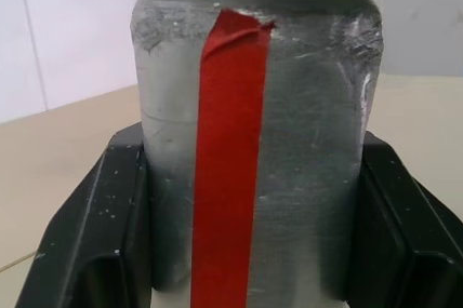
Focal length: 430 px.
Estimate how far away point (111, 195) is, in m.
0.067
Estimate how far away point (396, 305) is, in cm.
6.3
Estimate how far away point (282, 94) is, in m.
0.061
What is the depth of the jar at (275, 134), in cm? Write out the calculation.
Physical span ≈ 3.6 cm
Edge pixels: (144, 134), (362, 134)
Apparent span = 362 - 144 = 218 px
Distance from the camera = focal length × physical span / apparent span = 430 × 3.6 / 218 = 7.1 cm
